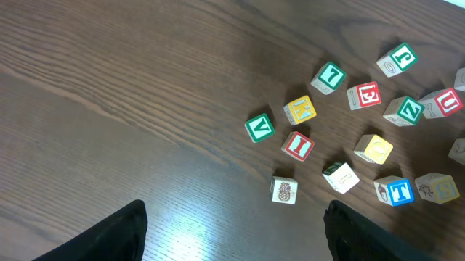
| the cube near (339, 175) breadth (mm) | 34 |
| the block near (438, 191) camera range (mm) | 308 |
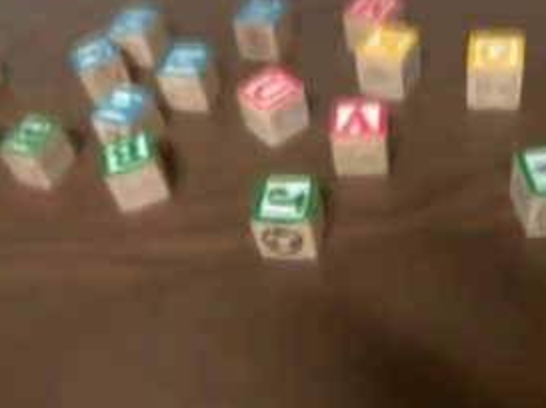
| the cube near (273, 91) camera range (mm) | 385 |
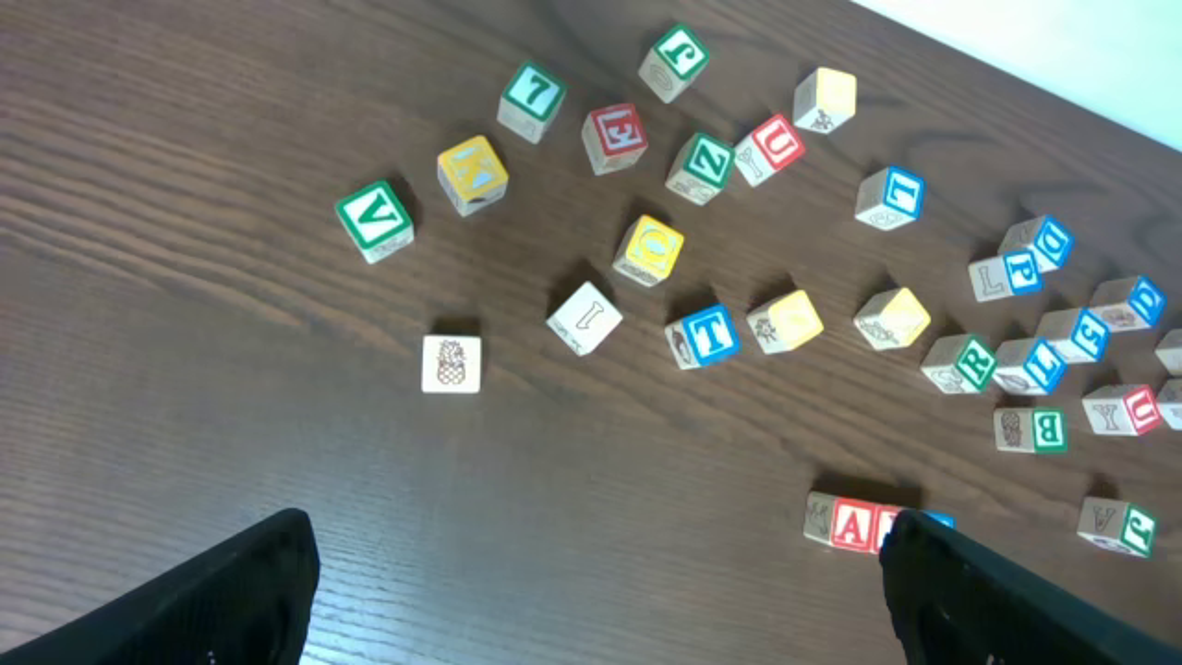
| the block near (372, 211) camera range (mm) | 322 |
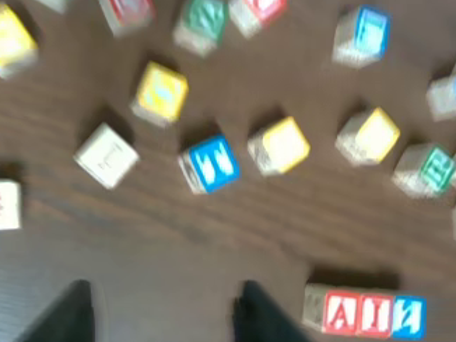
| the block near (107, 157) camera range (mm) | 308 |
